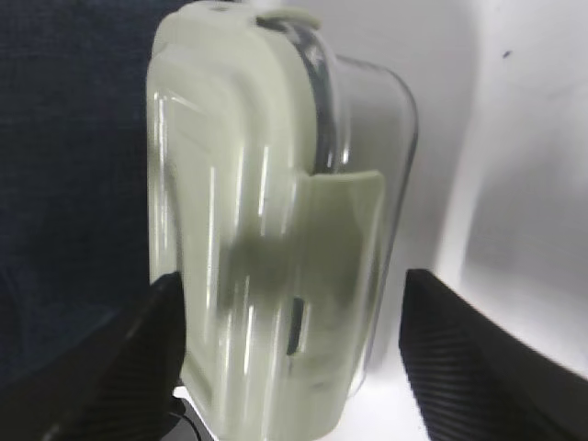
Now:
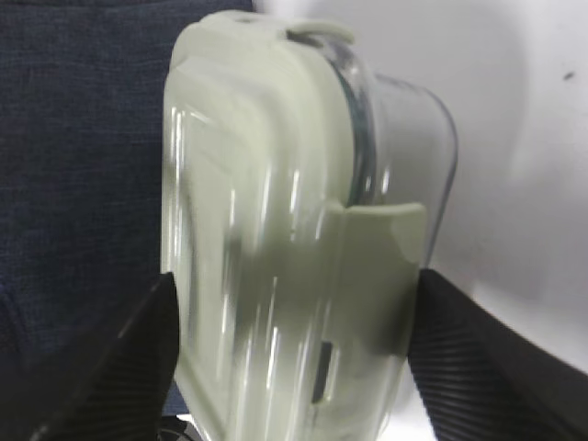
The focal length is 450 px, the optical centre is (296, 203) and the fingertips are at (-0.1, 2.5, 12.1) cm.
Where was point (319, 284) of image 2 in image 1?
[292, 245]
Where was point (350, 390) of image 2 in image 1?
[322, 341]
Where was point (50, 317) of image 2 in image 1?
[46, 295]
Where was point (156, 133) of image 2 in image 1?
[140, 118]
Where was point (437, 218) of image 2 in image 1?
[401, 187]
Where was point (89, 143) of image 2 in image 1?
[77, 131]
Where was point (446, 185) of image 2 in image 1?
[408, 156]
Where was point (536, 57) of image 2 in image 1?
[480, 38]
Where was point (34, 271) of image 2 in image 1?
[29, 252]
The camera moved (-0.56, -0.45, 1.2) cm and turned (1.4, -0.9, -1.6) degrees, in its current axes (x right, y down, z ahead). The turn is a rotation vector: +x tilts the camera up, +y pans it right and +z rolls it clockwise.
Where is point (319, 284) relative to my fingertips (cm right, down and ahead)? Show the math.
Same point in image 1: (292, 245)
Lens distortion: small
With the camera's turn undone = (292, 245) rotated by (-1.4, 0.9, 1.6) degrees = (298, 256)
Parallax in y = 256 - 284 = -28 px
Pixels from centre = 256 - 203 = 53 px
Depth = (focal length * move down - pixels from centre * move ahead) / parallax = (450 * (-0.45) - 53 * 1.2) / (-28) = (-202.5 - 63.6) / (-28) = -266.1 / (-28) = 9.5 cm
Right of the camera = (x - centre x) * depth / focal length = (319 - 296) * 9.5 / 450 = 0.5 cm
Down from the camera = (y - centre y) * depth / focal length = (284 - 203) * 9.5 / 450 = 1.7 cm
From the fingertips = (right, down, depth) - fingertips = (0.5, 1.7, 9.5) - (-0.1, 2.5, 12.1) = (0.6, -0.8, -2.6) cm
Is that point where the fingertips would close? no
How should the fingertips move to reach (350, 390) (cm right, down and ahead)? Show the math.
Same point in image 1: (322, 341)
Lens distortion: small
With the camera's turn undone = (322, 341) rotated by (-1.4, 0.9, 1.6) degrees = (325, 354)
Parallax in y = 354 - 390 = -36 px
Pixels from centre = 354 - 203 = 151 px
Depth = (focal length * move down - pixels from centre * move ahead) / parallax = (450 * (-0.45) - 151 * 1.2) / (-36) = (-202.5 - 181.2) / (-36) = -383.7 / (-36) = 10.7 cm
Right of the camera = (x - centre x) * depth / focal length = (350 - 296) * 10.7 / 450 = 1.3 cm
Down from the camera = (y - centre y) * depth / focal length = (390 - 203) * 10.7 / 450 = 4.4 cm
From the fingertips = (right, down, depth) - fingertips = (1.3, 4.4, 10.7) - (-0.1, 2.5, 12.1) = (1.4, 1.9, -1.4) cm
Is that point where the fingertips would close? maybe
